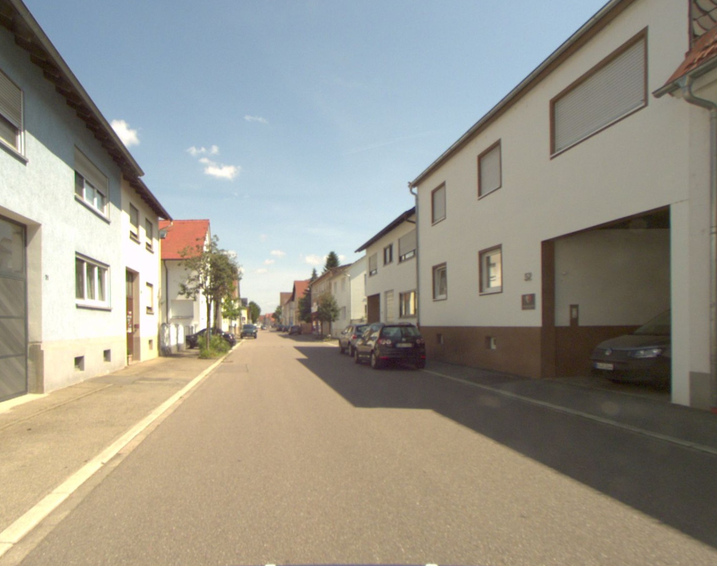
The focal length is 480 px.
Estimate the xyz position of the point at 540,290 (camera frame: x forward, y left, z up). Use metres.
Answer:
(12.79, -4.24, -0.26)

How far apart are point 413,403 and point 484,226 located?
7.52 meters

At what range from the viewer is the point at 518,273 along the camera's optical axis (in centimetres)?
1373

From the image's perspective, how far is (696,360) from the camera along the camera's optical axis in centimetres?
859

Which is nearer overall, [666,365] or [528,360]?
[666,365]

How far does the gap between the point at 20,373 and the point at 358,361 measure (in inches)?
477

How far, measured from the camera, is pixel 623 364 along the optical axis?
400 inches

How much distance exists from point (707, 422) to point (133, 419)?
922cm

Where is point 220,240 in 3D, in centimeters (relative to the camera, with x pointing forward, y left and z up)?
(2214, 674, 201)

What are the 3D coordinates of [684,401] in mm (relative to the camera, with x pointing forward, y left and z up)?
(8766, -5146, -2000)

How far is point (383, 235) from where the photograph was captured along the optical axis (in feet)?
87.8

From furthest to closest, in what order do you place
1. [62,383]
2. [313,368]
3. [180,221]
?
[180,221], [313,368], [62,383]

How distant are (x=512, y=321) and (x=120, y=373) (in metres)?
11.9

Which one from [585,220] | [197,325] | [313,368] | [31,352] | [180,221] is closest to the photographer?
[31,352]

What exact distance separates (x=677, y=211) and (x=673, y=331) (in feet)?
6.50

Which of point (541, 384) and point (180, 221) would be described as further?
point (180, 221)

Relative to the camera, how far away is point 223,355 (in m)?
22.8

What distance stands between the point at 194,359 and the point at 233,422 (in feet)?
47.4

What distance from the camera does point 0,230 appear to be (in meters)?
8.93

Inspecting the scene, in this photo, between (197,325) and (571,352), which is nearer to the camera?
(571,352)

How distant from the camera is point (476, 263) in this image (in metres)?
16.2

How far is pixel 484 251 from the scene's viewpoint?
618 inches

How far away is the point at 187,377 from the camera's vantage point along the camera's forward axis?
1411 centimetres
